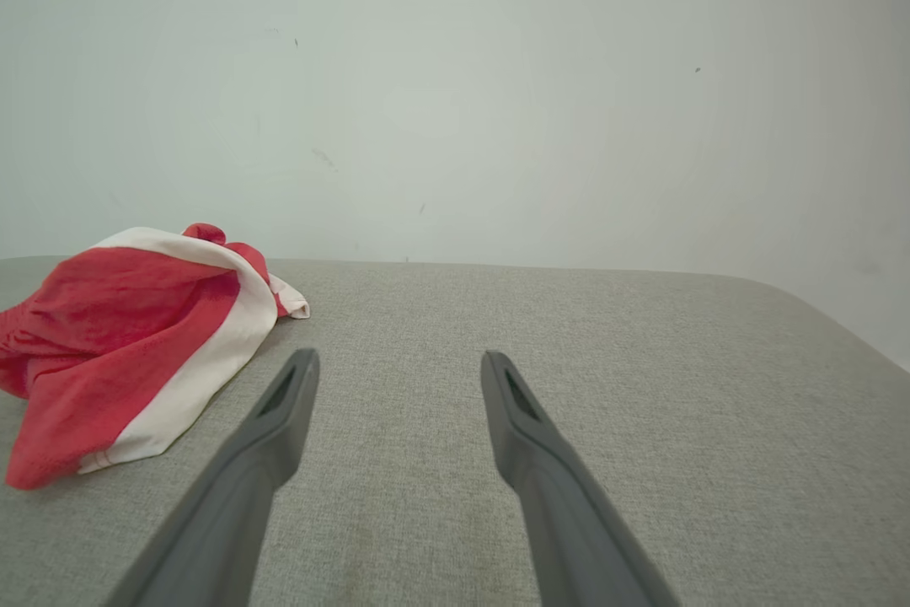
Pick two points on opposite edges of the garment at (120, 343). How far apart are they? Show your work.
Physical size ≈ 10.5 cm
Edge pixels: (60, 262), (186, 431)
Size in pixels = √((186 − 60)² + (431 − 262)²) = 211 px
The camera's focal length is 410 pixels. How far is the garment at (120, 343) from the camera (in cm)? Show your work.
Depth = focal length × physical size / size in pixels = 410 × 10.5 / 211 = 20.4 cm
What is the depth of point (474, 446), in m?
0.215
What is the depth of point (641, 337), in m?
0.307
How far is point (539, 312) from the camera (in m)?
0.337
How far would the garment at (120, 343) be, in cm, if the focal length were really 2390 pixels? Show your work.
Depth = focal length × physical size / size in pixels = 2390 × 10.5 / 211 = 118.9 cm
